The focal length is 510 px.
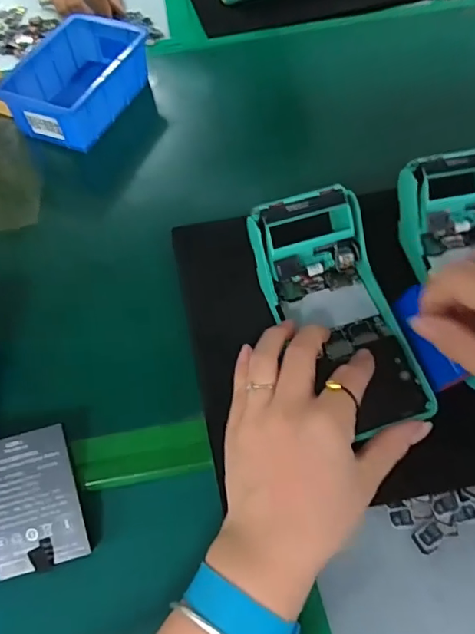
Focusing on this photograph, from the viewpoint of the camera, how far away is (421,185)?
14.43 inches

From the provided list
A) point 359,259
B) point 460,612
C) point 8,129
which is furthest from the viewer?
point 8,129

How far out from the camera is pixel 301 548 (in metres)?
0.267

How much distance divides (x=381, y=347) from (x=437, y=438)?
0.072 metres

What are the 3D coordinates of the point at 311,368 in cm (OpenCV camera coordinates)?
(4.5, 3.1, 30.8)

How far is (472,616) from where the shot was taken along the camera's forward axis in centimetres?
29.7

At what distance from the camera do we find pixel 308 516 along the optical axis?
0.269 metres

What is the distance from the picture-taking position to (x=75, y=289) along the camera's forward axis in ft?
1.407

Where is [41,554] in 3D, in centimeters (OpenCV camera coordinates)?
(-12.2, 14.8, 31.3)

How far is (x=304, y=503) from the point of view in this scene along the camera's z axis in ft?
0.883

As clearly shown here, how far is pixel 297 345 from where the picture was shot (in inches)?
12.49

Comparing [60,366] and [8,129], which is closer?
[60,366]

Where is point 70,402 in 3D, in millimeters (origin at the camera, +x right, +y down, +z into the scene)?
(-124, 64, 374)

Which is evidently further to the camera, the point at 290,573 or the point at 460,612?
the point at 460,612

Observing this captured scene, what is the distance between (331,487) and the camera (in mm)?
273

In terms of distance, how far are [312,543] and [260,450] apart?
0.054 meters

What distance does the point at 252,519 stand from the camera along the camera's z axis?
27.6cm

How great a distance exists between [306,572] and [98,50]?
0.549 m

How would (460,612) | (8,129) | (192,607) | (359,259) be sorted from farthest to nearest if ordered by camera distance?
1. (8,129)
2. (359,259)
3. (460,612)
4. (192,607)

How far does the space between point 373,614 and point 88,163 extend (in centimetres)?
48.0

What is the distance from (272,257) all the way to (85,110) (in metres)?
0.262

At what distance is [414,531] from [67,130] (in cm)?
44.5
